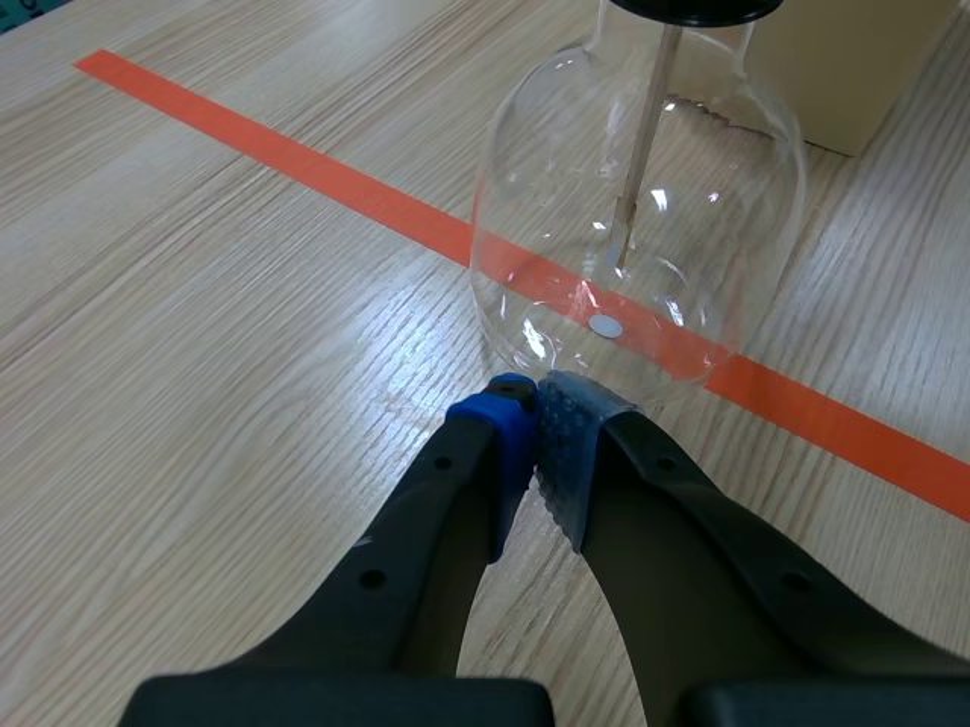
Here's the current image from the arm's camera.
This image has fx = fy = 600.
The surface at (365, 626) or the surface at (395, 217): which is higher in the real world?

The surface at (365, 626).

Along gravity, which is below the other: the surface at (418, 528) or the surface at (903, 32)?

The surface at (903, 32).

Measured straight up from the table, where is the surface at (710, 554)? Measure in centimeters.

Roughly 9.2 cm.

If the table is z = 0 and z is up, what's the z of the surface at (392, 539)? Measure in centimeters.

Roughly 9.2 cm.

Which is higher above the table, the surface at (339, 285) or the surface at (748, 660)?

The surface at (748, 660).

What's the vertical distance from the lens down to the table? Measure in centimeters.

Roughly 17.5 cm.

